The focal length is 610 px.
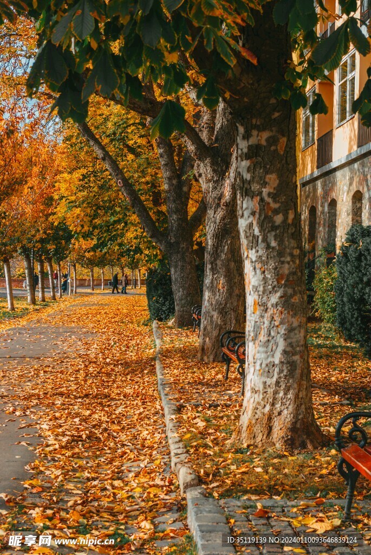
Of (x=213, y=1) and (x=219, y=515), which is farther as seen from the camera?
(x=219, y=515)

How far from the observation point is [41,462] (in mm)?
6125

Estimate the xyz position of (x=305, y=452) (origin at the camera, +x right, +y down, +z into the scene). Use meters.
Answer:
(1.09, 1.59, 5.60)

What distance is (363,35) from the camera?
3463 mm

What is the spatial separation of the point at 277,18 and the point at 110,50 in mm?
956

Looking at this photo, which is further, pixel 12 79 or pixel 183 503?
pixel 12 79

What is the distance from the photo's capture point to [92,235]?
70.3ft

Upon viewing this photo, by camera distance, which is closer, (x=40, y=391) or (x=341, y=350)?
(x=40, y=391)

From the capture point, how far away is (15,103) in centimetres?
1642

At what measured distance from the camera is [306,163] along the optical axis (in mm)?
22094

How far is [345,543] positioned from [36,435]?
4.27 m

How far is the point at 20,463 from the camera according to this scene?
6.03m

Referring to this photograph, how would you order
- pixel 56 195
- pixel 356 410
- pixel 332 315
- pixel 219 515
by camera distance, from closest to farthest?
pixel 219 515, pixel 356 410, pixel 332 315, pixel 56 195

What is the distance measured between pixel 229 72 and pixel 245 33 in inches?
64.3

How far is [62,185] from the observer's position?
20.1m

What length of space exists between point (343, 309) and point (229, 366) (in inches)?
168

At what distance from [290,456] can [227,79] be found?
3.37 meters

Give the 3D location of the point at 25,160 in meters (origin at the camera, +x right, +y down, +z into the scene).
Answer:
(-5.03, -3.68, 19.30)

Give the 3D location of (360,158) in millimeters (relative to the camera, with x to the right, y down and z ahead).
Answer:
(4641, -3144, 16250)

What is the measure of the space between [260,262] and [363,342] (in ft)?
22.8

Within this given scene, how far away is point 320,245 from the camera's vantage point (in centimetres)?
2003

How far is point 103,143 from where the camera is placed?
1947 cm

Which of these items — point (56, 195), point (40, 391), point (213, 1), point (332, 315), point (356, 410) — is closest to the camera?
point (213, 1)
